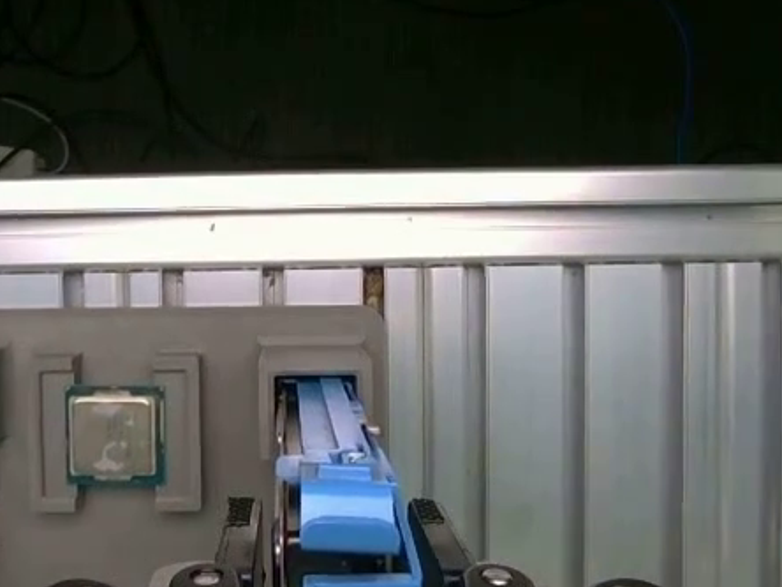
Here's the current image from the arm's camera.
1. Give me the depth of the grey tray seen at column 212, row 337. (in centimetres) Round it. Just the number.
27
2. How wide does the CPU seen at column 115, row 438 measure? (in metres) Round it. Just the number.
0.04
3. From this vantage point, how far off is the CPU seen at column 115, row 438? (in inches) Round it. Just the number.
10
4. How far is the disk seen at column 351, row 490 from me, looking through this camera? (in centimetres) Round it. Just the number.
13
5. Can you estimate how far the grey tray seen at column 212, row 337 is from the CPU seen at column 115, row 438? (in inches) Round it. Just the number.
2
